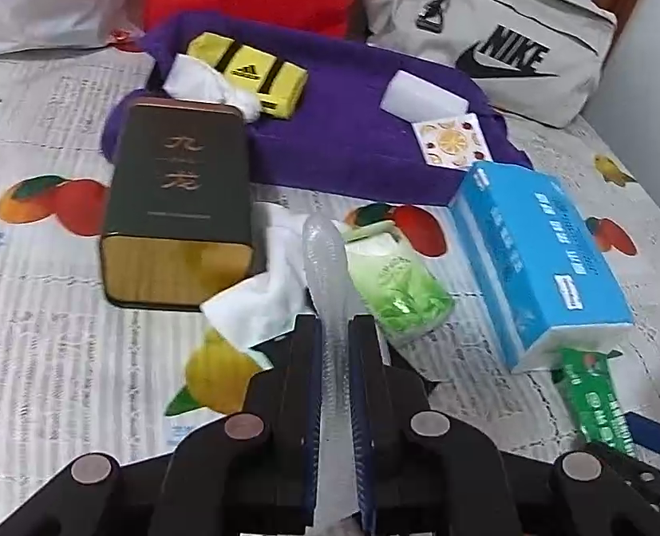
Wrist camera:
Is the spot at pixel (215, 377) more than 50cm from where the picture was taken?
No
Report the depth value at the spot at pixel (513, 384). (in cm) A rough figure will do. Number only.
30
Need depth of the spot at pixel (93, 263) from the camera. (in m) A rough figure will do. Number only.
0.27
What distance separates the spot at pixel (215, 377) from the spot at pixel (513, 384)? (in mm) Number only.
186
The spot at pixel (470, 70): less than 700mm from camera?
Yes
